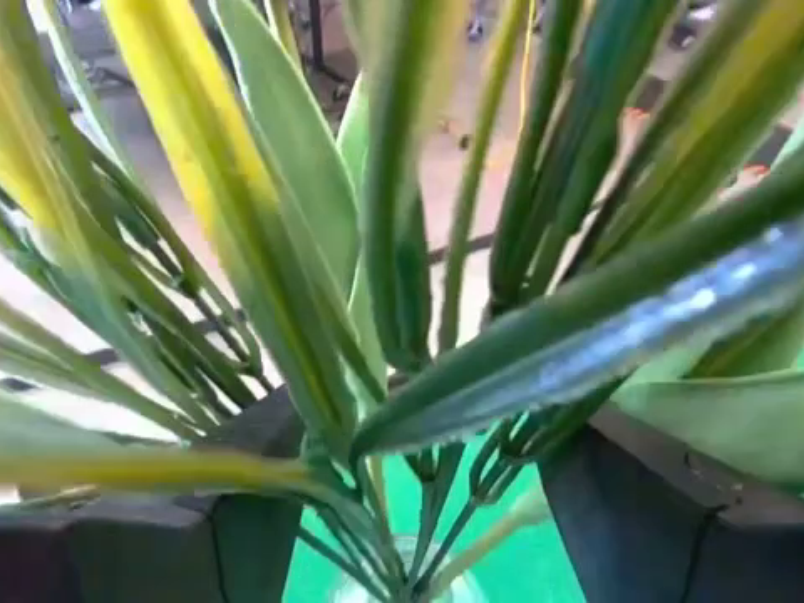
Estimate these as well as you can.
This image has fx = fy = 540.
Gripper needs to go left or right to reach the leaf located at <801, 427>?
right
